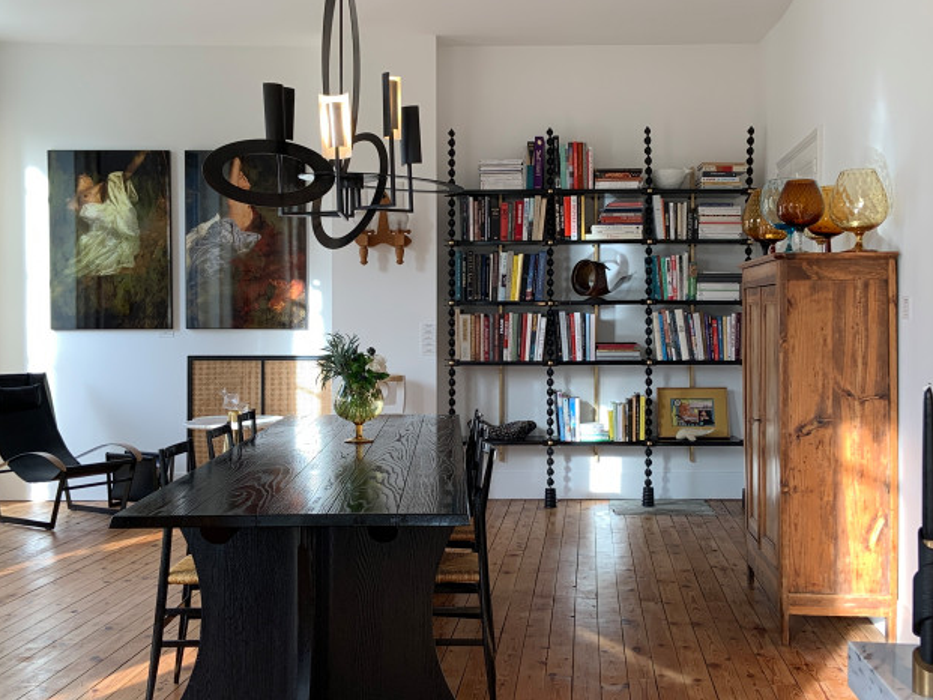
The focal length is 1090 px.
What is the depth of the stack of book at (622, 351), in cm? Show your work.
Edge pixels: (595, 351), (643, 351)
Physical size ≈ 31.5 cm
Apparent size = 643 - 595 = 48 px
Distance = focal length × physical size / apparent size = 1090 × 31.5 / 48 = 715.3 cm
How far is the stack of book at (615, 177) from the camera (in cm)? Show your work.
Edge pixels: (594, 178), (643, 178)
Physical size ≈ 32.1 cm
Apparent size = 643 - 594 = 49 px
Distance = focal length × physical size / apparent size = 1090 × 32.1 / 49 = 714.1 cm
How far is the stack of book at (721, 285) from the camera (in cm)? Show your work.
Edge pixels: (695, 286), (740, 287)
Physical size ≈ 29.4 cm
Apparent size = √((740 - 695)² + (287 - 286)²) = 45 px
Distance = focal length × physical size / apparent size = 1090 × 29.4 / 45 = 712.1 cm
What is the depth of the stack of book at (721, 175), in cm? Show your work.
Edge pixels: (695, 175), (745, 175)
Physical size ≈ 33.2 cm
Apparent size = 745 - 695 = 50 px
Distance = focal length × physical size / apparent size = 1090 × 33.2 / 50 = 723.8 cm
